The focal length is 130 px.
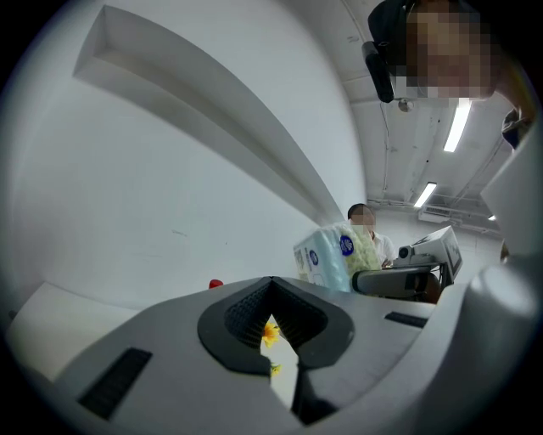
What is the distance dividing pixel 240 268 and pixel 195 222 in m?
0.28

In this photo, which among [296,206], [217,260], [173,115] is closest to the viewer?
[173,115]

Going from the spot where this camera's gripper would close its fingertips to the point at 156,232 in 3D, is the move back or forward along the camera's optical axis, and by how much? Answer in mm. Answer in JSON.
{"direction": "forward", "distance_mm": 177}

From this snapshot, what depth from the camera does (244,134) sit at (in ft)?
1.43

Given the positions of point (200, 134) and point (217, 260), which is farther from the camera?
point (217, 260)

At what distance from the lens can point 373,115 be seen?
125.5cm

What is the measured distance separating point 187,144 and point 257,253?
1.665ft

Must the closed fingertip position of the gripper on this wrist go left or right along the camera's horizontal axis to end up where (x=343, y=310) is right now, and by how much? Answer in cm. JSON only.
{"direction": "right", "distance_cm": 2.9}

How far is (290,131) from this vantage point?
38.9 cm

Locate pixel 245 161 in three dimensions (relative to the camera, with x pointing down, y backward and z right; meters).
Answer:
(-0.205, -0.464, -0.097)

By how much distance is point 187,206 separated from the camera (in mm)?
344

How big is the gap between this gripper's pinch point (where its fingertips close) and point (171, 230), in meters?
0.36

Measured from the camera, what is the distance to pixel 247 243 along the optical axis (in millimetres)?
530

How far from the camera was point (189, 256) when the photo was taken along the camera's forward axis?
36.4 centimetres

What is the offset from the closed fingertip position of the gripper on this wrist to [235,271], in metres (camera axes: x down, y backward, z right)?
(0.182, -0.393, -0.157)

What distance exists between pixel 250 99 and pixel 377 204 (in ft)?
15.69

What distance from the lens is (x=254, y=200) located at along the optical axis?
528 millimetres

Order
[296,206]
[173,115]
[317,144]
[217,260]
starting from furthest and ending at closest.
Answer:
[296,206] → [317,144] → [217,260] → [173,115]

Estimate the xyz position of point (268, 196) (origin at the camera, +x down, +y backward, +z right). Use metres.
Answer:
(-0.086, -0.580, -0.011)

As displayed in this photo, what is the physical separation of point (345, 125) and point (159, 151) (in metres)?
1.42

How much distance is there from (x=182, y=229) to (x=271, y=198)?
388 millimetres

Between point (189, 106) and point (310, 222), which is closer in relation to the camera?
point (189, 106)

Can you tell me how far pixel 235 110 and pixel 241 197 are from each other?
1.003ft

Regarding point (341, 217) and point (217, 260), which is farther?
point (341, 217)

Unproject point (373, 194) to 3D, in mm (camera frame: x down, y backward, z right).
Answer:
(-632, -3177, 3046)

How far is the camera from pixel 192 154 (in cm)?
32.6

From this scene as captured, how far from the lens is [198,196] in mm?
364
